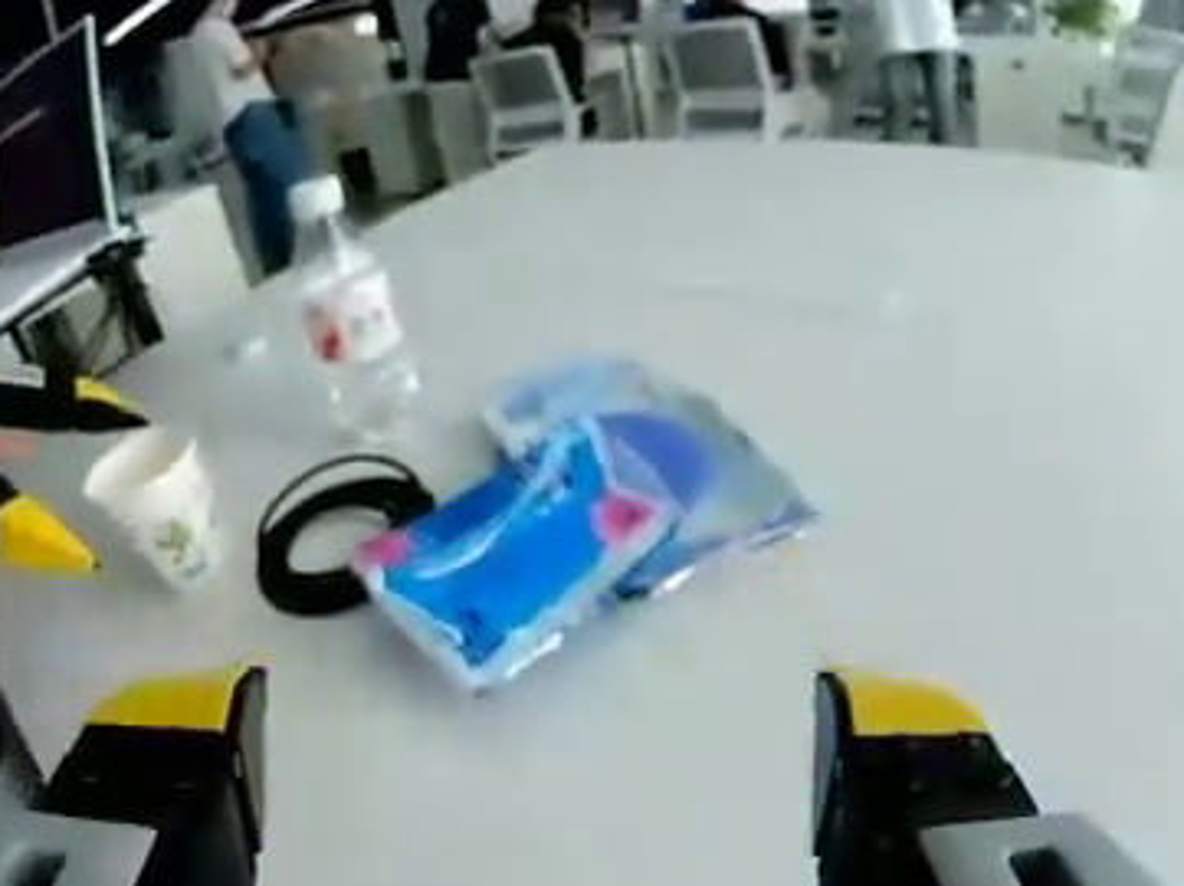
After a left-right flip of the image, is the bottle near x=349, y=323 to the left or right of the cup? left
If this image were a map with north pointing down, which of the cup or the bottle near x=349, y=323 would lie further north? the cup
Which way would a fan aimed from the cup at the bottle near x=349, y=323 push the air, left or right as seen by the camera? right
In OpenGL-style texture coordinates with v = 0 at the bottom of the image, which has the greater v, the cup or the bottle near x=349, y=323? the bottle
